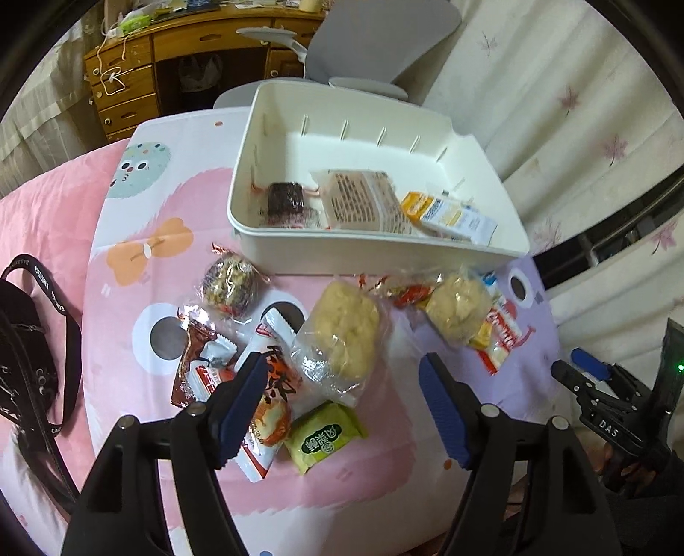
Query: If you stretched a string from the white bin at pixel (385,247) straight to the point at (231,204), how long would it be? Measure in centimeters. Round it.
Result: 12 centimeters
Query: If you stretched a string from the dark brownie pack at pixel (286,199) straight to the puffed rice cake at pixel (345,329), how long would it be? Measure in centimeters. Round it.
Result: 15 centimeters
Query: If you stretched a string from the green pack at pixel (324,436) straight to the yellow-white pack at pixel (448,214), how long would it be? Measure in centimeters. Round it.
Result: 27 centimeters
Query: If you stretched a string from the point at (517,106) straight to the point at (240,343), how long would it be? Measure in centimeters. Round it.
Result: 62 centimeters
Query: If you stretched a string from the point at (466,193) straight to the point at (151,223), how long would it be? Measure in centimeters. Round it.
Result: 43 centimeters
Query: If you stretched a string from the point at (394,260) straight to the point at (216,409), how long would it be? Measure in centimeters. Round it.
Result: 20 centimeters
